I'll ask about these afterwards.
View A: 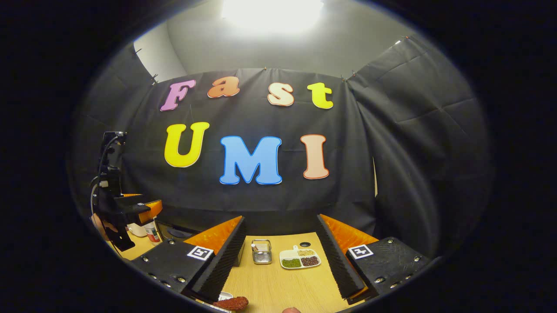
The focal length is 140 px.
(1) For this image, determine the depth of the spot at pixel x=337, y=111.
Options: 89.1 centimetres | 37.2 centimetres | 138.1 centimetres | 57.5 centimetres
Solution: 89.1 centimetres
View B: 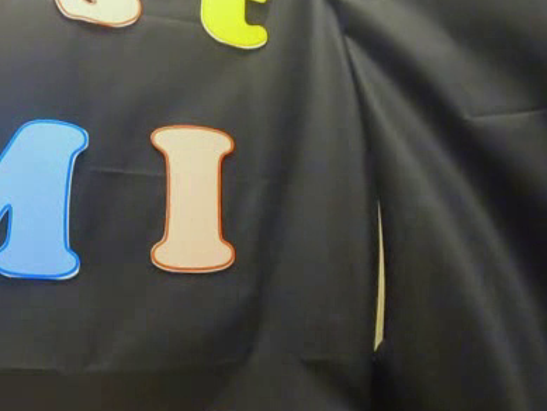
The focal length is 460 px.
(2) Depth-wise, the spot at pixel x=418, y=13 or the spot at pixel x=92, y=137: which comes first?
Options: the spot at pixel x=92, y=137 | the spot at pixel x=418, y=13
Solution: the spot at pixel x=92, y=137
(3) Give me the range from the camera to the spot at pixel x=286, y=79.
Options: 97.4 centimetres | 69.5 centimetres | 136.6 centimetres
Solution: 97.4 centimetres
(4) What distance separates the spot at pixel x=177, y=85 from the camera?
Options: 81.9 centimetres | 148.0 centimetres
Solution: 81.9 centimetres
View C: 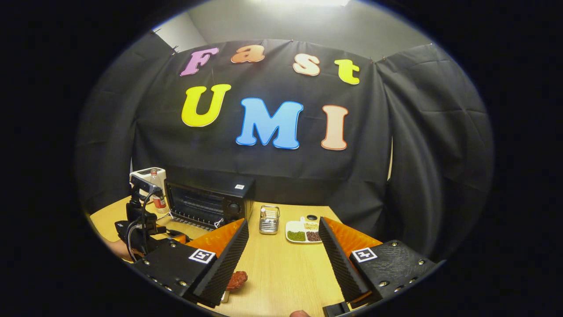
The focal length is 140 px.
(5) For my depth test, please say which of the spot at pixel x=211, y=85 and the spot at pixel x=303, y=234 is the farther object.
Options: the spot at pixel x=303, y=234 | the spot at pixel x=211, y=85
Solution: the spot at pixel x=211, y=85
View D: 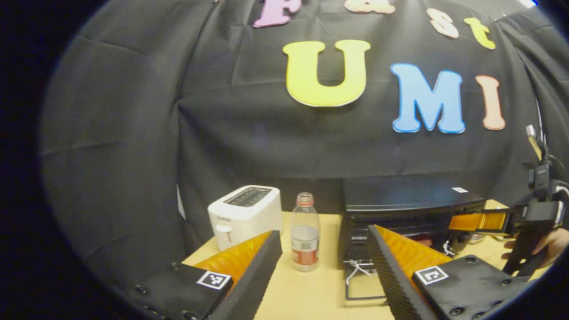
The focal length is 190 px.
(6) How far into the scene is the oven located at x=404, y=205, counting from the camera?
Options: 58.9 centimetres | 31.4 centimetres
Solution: 31.4 centimetres
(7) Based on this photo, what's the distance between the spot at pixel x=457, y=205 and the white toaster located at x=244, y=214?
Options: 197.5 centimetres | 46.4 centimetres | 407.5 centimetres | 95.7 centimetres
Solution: 46.4 centimetres
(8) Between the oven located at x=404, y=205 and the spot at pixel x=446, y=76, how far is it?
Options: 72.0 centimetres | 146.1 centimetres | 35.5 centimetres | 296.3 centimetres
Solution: 72.0 centimetres
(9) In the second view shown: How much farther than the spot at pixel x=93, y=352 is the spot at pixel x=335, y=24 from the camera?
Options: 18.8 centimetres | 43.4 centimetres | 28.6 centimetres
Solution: 43.4 centimetres
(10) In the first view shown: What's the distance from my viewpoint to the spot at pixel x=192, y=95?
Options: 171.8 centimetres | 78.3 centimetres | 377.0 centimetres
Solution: 78.3 centimetres
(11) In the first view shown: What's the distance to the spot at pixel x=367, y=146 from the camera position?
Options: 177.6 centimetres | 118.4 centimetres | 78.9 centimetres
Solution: 78.9 centimetres
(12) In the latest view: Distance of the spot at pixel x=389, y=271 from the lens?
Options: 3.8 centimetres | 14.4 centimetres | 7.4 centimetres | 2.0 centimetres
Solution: 7.4 centimetres
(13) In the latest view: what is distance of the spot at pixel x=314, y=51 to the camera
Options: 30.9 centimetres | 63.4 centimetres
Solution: 63.4 centimetres
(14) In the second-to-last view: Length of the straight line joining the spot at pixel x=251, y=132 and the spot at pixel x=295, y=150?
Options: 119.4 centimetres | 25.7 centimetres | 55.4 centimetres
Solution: 25.7 centimetres
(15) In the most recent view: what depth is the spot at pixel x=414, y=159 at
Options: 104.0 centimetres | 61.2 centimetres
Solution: 61.2 centimetres
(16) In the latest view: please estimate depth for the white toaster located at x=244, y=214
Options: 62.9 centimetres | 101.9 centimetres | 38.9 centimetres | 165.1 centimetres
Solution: 38.9 centimetres
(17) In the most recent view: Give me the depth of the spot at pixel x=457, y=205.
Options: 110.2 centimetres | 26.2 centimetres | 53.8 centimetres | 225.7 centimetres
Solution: 26.2 centimetres
